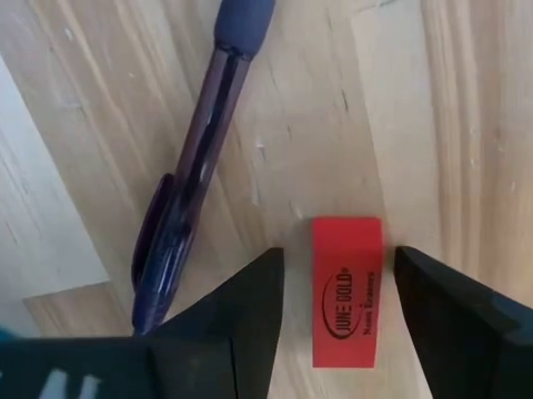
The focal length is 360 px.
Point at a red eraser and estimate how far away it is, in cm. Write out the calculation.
Position in the image: (348, 247)
Edge pixels: (313, 292), (379, 292)
Apparent size = 379 - 313 = 66 px
Physical size ≈ 1.8 cm
Depth = focal length × physical size / apparent size = 360 × 1.8 / 66 = 9.8 cm
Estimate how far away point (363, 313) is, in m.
0.10
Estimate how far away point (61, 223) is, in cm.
10.0
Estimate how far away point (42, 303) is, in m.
0.11
